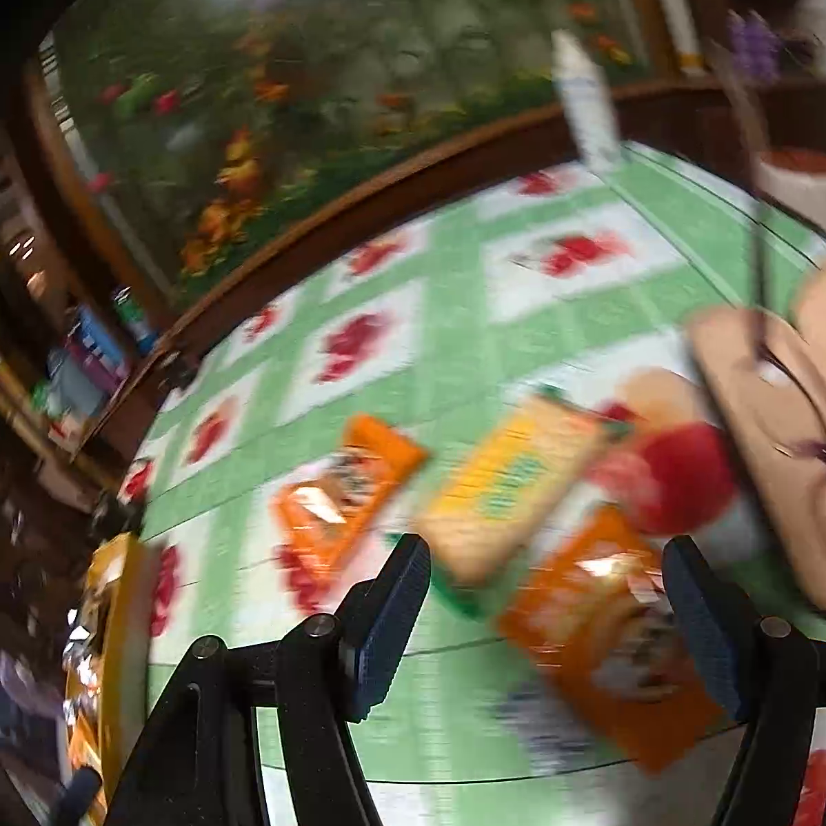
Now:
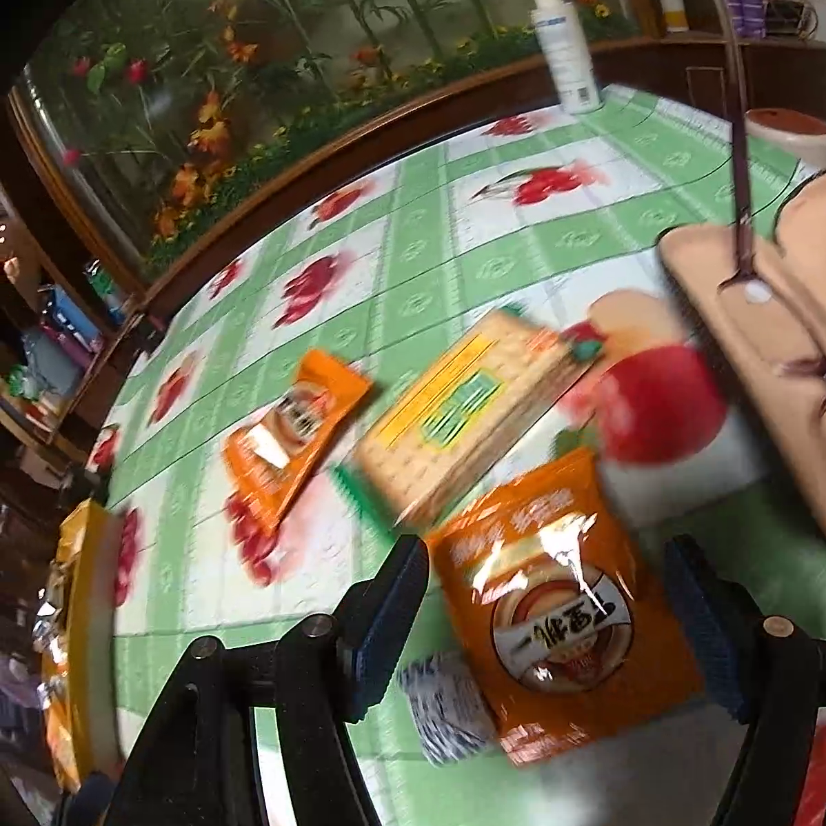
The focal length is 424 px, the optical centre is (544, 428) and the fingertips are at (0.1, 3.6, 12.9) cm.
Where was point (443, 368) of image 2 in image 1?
[495, 446]
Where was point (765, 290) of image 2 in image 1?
[779, 373]
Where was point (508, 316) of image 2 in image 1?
[551, 397]
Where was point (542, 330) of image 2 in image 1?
[581, 411]
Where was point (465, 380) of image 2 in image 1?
[516, 458]
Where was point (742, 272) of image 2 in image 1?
[759, 355]
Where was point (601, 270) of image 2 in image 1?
[630, 347]
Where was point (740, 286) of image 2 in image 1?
[757, 369]
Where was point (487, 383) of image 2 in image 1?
[536, 462]
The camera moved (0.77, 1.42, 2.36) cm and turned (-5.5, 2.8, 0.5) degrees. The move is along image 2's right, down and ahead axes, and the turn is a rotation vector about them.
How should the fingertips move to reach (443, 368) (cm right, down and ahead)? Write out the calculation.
Same point in image 1: (495, 446)
Lens distortion: small
With the camera's turn undone = (495, 446) rotated by (5.5, -2.8, -0.5) degrees = (474, 406)
Disparity in y = 406 - 368 = 38 px
Pixels from centre = 406 - 428 = -22 px
Depth = (focal length * move down - pixels from centre * move ahead) / disparity = (424 * 1.42 - (-22) * 2.36) / 38 = (602.08 - (-51.92)) / 38 = 654 / 38 = 17.2 cm
Right of the camera = (x - centre x) * depth / focal length = (443 - 544) * 17.2 / 424 = -4.1 cm
Down from the camera = (y - centre y) * depth / focal length = (368 - 428) * 17.2 / 424 = -2.4 cm
Offset = (right, down, depth) - fingertips = (-4.1, -2.4, 17.2) - (0.1, 3.6, 12.9) = (-4.2, -6.0, 4.3) cm
Is that point where the fingertips would close? no
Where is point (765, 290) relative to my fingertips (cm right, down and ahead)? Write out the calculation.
Same point in image 1: (779, 373)
Lens distortion: too large to triangulate
Depth by eye ≈ 15.9 cm
Right of the camera ≈ 9.6 cm
Down from the camera ≈ -6.0 cm
Offset = (right, down, depth) - fingertips = (9.6, -6.0, 15.9) - (0.1, 3.6, 12.9) = (9.5, -9.6, 3.0) cm
Is that point where the fingertips would close? no
